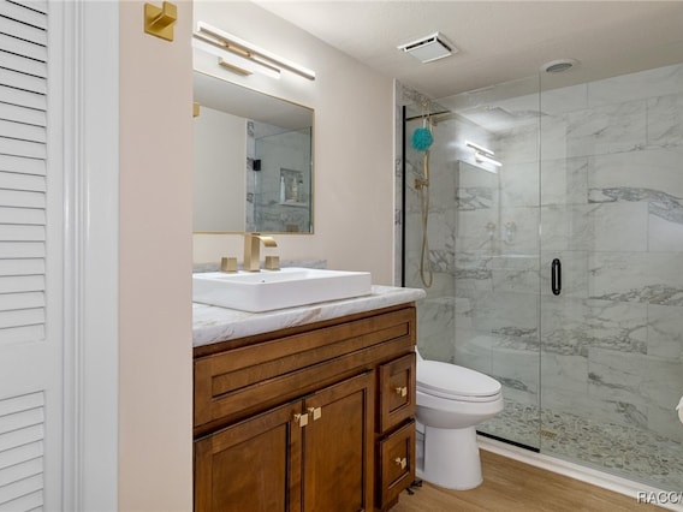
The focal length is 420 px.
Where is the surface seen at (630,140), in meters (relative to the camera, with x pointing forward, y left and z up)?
(2.76, -1.88, 0.75)

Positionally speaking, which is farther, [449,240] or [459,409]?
[449,240]

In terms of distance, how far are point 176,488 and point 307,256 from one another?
1420 millimetres

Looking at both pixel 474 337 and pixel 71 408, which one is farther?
pixel 474 337

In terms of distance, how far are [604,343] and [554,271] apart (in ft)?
1.85

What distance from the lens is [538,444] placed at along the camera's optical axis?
94.1 inches

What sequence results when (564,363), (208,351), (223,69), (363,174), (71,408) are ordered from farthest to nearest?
1. (564,363)
2. (363,174)
3. (223,69)
4. (208,351)
5. (71,408)

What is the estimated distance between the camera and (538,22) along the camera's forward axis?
6.70 ft

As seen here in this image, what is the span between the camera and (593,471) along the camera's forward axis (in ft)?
7.14

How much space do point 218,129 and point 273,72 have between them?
411 millimetres

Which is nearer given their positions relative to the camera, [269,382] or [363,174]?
[269,382]

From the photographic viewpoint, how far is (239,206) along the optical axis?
6.15 ft

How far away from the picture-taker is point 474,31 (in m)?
2.12

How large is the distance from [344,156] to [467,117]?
1003 mm

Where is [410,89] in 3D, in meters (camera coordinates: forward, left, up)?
(2.85, -0.46, 1.12)

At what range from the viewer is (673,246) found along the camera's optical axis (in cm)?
262

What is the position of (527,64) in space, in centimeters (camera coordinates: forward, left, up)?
(254, -111, 115)

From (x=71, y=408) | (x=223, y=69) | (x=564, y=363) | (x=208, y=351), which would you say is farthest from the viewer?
(x=564, y=363)

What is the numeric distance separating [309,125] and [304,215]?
46 cm

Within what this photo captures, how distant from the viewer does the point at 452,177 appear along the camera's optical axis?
116 inches

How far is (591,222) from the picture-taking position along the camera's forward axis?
2897 mm

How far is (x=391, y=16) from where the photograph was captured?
1.96 m

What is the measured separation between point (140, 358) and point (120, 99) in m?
0.46
